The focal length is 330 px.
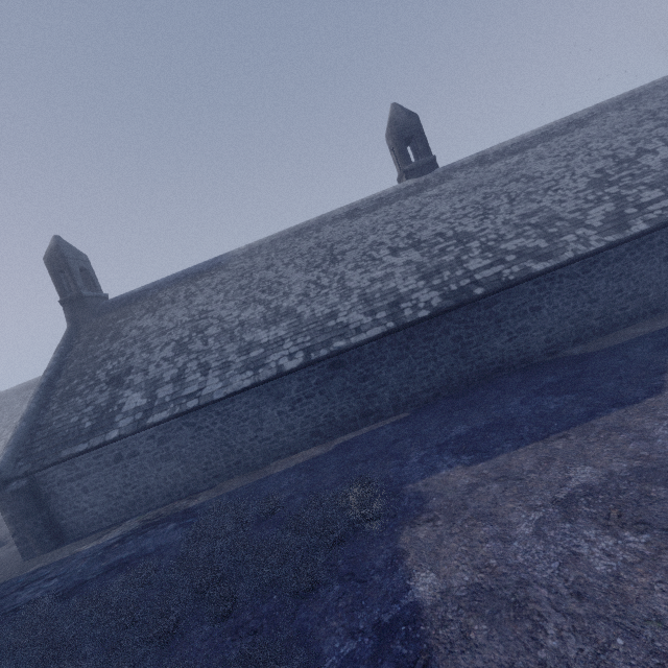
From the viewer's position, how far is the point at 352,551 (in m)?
6.00

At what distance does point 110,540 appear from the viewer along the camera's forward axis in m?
10.6

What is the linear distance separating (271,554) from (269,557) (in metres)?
0.12

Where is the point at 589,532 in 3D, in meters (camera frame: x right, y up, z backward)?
(3.52, -2.74, -4.61)

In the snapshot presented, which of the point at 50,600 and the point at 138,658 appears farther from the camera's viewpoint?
the point at 50,600

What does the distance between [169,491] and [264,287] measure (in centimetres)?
861

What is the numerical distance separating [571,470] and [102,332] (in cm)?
1842

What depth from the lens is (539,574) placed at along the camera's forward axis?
431 cm

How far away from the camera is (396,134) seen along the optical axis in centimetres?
1733

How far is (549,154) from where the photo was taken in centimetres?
1570

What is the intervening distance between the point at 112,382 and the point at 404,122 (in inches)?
725

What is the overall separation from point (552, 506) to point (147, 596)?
295 inches

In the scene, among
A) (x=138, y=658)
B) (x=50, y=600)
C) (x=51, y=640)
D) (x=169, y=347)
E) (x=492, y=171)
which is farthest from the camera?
(x=492, y=171)

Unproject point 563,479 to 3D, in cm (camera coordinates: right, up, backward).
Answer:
(394, -251, -575)

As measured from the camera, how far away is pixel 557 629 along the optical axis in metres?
3.64

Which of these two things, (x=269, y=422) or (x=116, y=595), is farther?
(x=269, y=422)

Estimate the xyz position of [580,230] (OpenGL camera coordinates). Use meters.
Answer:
(8.74, 3.68, -11.83)

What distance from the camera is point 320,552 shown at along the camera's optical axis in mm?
6293

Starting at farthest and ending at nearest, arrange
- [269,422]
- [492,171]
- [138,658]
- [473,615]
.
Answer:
[492,171], [269,422], [138,658], [473,615]

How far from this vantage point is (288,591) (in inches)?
216

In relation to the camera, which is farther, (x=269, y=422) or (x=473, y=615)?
(x=269, y=422)

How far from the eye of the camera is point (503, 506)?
5664 mm

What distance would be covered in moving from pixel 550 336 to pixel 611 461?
6.64 meters
